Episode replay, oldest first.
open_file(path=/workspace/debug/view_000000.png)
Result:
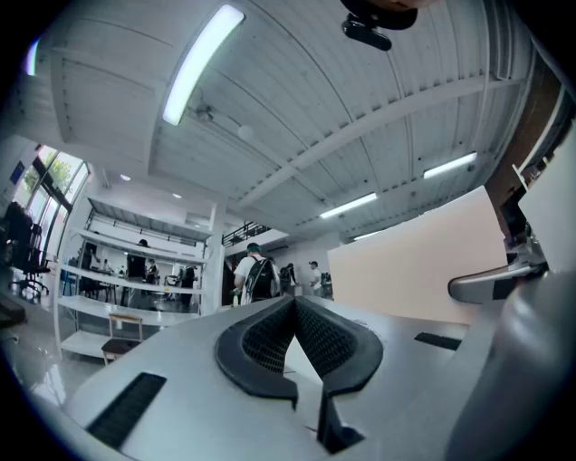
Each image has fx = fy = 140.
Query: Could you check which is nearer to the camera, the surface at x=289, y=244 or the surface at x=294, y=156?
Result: the surface at x=294, y=156
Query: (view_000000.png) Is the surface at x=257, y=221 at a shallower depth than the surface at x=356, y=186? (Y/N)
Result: N
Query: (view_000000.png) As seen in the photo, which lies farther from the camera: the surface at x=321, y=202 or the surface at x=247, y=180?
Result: the surface at x=321, y=202
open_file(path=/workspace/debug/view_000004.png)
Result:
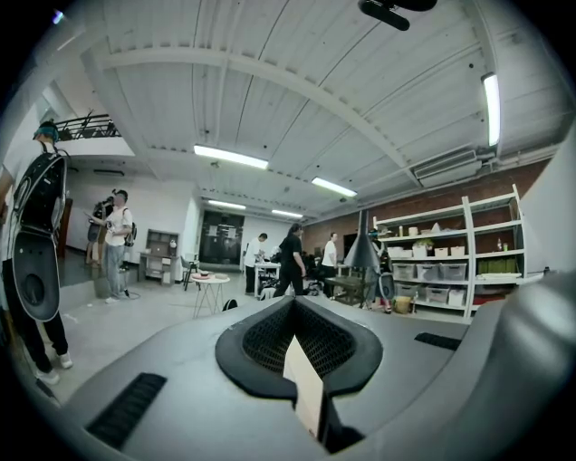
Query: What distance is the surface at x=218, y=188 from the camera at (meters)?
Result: 3.94 metres
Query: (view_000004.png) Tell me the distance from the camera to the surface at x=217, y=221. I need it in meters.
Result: 5.16 metres
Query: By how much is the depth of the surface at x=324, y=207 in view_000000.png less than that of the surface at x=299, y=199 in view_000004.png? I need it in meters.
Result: 1.13 metres
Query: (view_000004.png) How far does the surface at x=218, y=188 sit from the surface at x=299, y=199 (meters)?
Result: 2.66 metres
